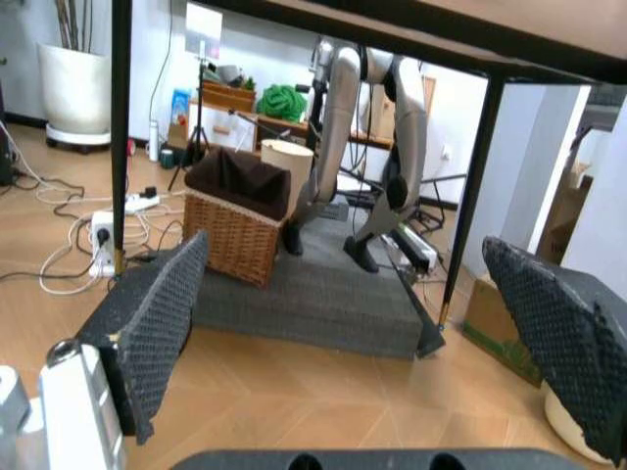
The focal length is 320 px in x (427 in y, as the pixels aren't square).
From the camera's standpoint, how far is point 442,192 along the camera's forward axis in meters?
2.931

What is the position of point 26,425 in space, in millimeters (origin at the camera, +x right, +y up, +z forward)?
(-56, -28, 62)

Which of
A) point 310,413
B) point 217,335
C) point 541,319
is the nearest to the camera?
point 541,319

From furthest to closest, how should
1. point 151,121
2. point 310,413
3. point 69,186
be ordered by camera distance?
point 151,121, point 69,186, point 310,413

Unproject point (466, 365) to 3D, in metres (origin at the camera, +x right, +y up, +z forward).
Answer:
(0.560, -0.346, 1.139)

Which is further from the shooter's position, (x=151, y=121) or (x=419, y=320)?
(x=151, y=121)

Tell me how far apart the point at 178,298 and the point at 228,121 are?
2.320 m

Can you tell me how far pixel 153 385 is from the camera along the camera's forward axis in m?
0.085

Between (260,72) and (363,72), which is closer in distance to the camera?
(363,72)

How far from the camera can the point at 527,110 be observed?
4.943 feet

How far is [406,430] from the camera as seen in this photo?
0.863 m

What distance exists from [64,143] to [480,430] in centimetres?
265.3

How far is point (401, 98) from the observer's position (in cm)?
111.0

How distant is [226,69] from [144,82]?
0.740m

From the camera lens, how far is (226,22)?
7.876ft

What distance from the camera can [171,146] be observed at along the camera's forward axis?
2312mm

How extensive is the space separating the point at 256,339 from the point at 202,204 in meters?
0.366

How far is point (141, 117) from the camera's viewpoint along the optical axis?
250.2 cm

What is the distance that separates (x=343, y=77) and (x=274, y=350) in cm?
69.4

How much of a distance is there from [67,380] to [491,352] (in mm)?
1406

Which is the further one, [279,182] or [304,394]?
[279,182]

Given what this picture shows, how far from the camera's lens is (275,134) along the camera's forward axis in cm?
235.2

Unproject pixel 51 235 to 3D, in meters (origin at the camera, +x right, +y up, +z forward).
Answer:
(-1.060, 0.007, 1.280)
